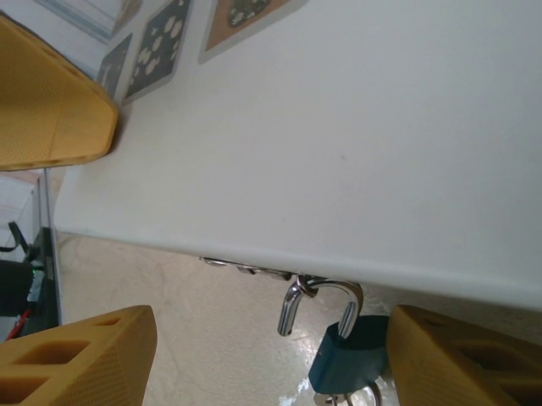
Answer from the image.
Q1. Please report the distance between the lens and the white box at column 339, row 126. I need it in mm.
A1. 48 millimetres

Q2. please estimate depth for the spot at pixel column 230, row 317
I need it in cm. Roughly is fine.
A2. 17 centimetres

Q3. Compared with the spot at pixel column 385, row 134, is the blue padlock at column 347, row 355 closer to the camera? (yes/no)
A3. no

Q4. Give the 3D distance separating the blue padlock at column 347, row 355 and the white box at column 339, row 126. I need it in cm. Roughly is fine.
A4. 7 centimetres

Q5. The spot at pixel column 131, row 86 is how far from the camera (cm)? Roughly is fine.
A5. 12 centimetres

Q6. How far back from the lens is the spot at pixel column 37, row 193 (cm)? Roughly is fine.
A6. 60 centimetres

